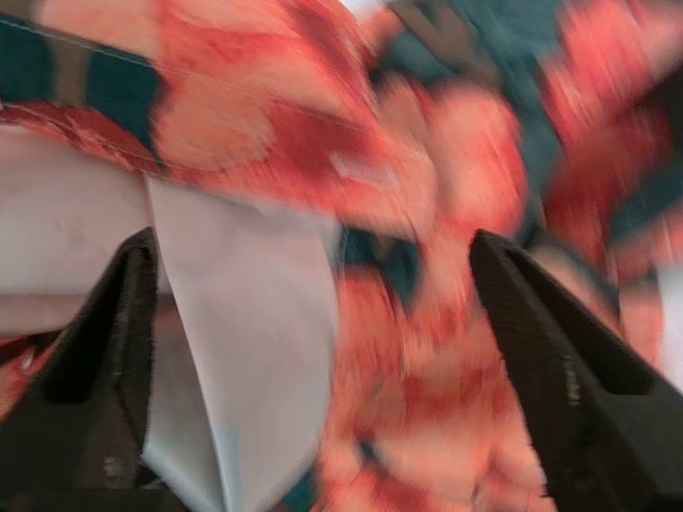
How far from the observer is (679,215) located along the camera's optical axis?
0.196 meters

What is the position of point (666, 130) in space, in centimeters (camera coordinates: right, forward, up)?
(11.7, 19.8, 4.6)

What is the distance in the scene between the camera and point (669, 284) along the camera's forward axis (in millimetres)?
197

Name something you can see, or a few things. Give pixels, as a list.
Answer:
- pale tag (239, 356)

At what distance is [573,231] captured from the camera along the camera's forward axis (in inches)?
8.41

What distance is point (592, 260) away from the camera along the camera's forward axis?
212 mm

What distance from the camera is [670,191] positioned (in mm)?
198

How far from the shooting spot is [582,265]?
21.3 cm

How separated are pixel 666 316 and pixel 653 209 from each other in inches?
1.56

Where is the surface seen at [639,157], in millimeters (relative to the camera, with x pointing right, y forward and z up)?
(110, 202, 37)

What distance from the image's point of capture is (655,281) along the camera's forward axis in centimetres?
20.0

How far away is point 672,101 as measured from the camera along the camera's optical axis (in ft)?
0.646
